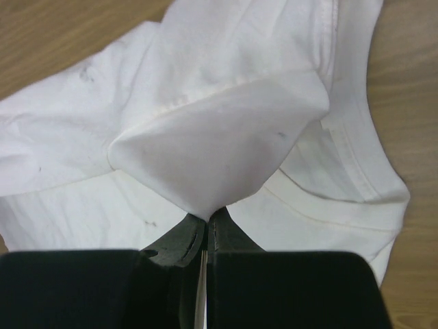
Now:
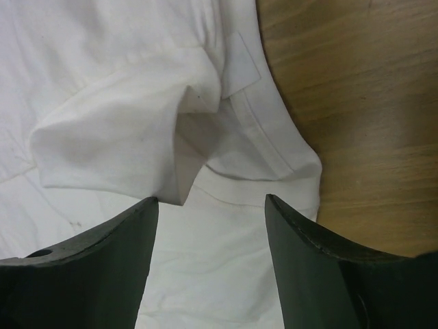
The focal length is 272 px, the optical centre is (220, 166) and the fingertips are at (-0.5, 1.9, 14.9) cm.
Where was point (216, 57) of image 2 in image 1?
[325, 83]
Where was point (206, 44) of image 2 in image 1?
[319, 69]
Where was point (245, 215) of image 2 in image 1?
[325, 231]
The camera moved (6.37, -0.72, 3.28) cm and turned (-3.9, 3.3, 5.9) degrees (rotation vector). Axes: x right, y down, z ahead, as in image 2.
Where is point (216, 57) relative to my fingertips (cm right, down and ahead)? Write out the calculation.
Match in image 1: (325, 83)
Lens distortion: small
Without the rotation = (325, 83) rotated by (3.9, -3.3, -5.9) degrees = (300, 54)
Parallax in x = 300 − 216 = 84 px
Pixels from centre = 300 − 220 = 80 px
Depth = (focal length × move right − pixels from centre × move ahead) ÷ parallax = (272 × 6.37 − 80 × 3.28) ÷ 84 = (1732.64 − 262.4) ÷ 84 = 1470.24 ÷ 84 = 17.5 cm
Right of the camera = (x − centre x) × depth ÷ focal length = (216 − 220) × 17.5 ÷ 272 = -0.3 cm
Down from the camera = (y − centre y) × depth ÷ focal length = (57 − 166) × 17.5 ÷ 272 = -7.0 cm
Offset = (right, down, depth) − fingertips = (-0.3, -7.0, 17.5) − (-0.5, 1.9, 14.9) = (0.2, -8.9, 2.6) cm
Is that point where the fingertips would close? no
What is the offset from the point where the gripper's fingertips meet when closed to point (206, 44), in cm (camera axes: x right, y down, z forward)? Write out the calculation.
Match in image 1: (319, 69)
Lens distortion: small
Without the rotation = (319, 69) rotated by (3.9, -3.3, -5.9) degrees = (293, 41)
Parallax in x = 293 − 206 = 87 px
Pixels from centre = 293 − 220 = 73 px
Depth = (focal length × move right − pixels from centre × move ahead) ÷ parallax = (272 × 6.37 − 73 × 3.28) ÷ 87 = (1732.64 − 239.44) ÷ 87 = 1493.2 ÷ 87 = 17.2 cm
Right of the camera = (x − centre x) × depth ÷ focal length = (206 − 220) × 17.2 ÷ 272 = -0.9 cm
Down from the camera = (y − centre y) × depth ÷ focal length = (44 − 166) × 17.2 ÷ 272 = -7.7 cm
Offset = (right, down, depth) − fingertips = (-0.9, -7.7, 17.2) − (-0.5, 1.9, 14.9) = (-0.4, -9.6, 2.3) cm
Is that point where the fingertips would close? no
